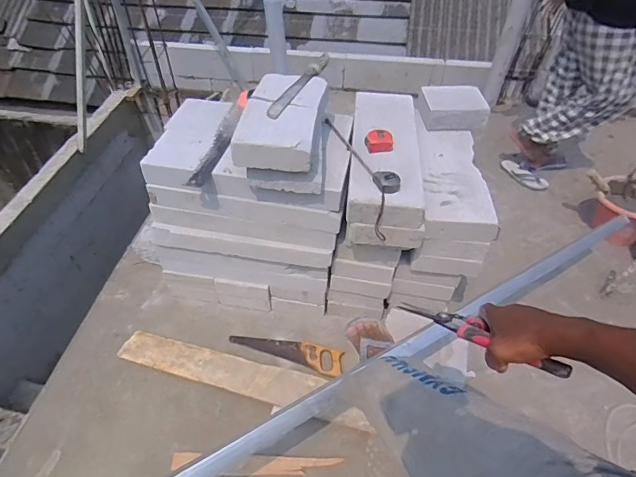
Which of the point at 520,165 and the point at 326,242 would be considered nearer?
the point at 326,242

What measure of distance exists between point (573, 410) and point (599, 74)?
138.8cm

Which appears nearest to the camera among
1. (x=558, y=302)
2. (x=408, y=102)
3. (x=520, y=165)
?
(x=408, y=102)

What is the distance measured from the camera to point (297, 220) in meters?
1.253

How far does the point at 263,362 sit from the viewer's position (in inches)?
55.25

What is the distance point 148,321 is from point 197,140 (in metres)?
0.739

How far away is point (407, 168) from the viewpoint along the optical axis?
1.222 meters

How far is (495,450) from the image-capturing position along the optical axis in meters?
0.483

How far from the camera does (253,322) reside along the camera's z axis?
156.3cm

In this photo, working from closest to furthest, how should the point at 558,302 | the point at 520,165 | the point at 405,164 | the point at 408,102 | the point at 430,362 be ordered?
1. the point at 405,164
2. the point at 430,362
3. the point at 408,102
4. the point at 558,302
5. the point at 520,165

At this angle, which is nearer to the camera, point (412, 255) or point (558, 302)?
point (412, 255)

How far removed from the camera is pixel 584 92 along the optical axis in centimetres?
196.9

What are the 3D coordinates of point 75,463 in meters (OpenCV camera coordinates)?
(-0.733, 0.681, 1.204)

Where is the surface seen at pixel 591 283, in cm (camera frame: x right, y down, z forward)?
(109.9, 18.1, 176.9)

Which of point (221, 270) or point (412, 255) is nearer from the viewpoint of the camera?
point (412, 255)

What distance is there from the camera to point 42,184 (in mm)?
2345

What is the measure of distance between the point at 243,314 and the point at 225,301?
0.092 m

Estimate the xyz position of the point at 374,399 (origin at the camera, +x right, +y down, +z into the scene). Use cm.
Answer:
(8.3, 23.8, 62.3)

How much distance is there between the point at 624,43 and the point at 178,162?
1790 millimetres

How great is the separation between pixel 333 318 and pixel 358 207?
599mm

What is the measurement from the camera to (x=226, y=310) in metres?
1.571

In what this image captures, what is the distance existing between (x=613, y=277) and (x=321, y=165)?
1.380m

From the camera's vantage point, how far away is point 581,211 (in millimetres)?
2107
